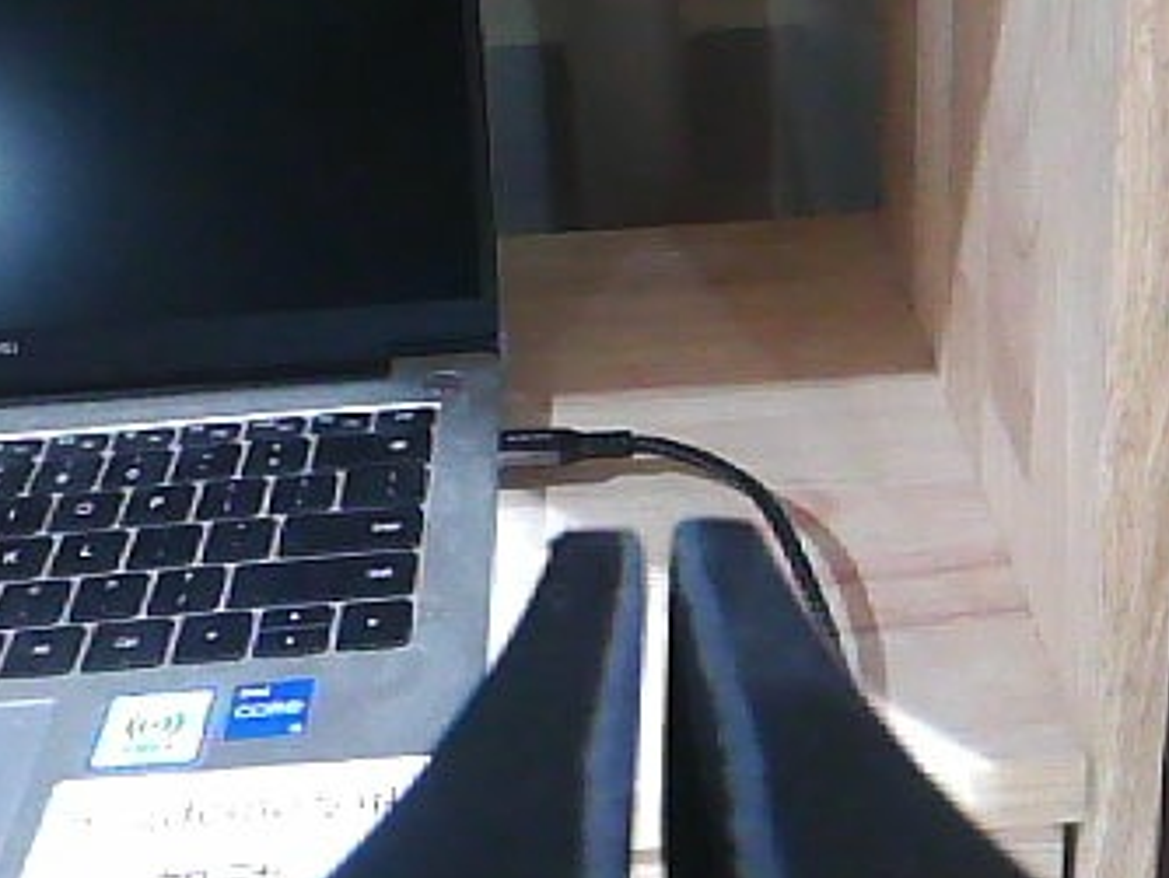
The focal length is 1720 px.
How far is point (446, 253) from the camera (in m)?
0.546
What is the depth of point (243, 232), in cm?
54.4
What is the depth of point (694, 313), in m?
0.599
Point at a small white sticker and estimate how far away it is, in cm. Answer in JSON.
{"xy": [155, 729], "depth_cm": 39.4}
